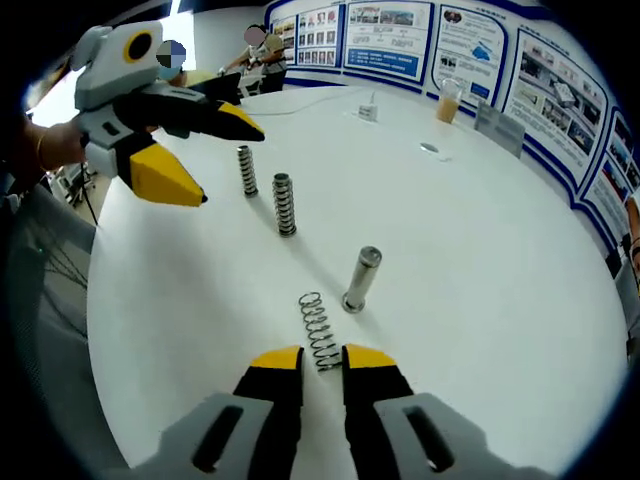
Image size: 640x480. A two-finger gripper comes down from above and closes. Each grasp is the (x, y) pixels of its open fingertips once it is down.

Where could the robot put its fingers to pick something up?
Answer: [[257, 198], [318, 220]]

